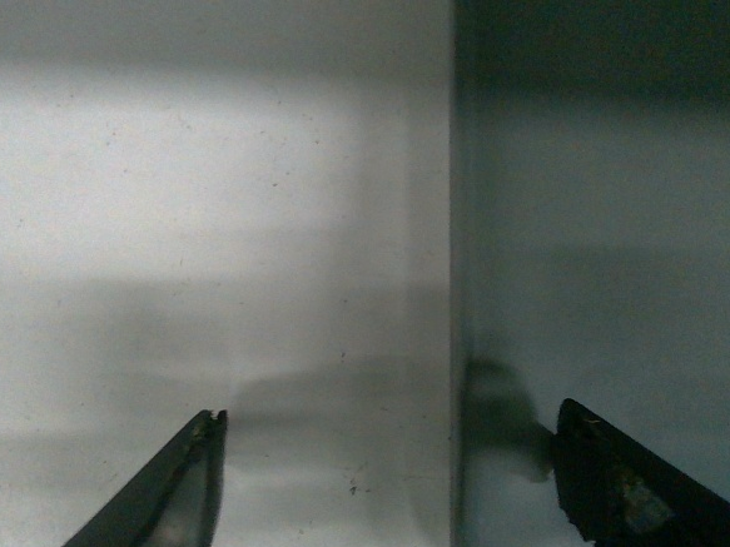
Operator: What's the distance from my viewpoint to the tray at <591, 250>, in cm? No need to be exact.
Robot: Approx. 11 cm
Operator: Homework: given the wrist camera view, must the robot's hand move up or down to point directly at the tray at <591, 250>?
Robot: Up
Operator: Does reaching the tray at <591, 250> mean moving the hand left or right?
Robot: Right
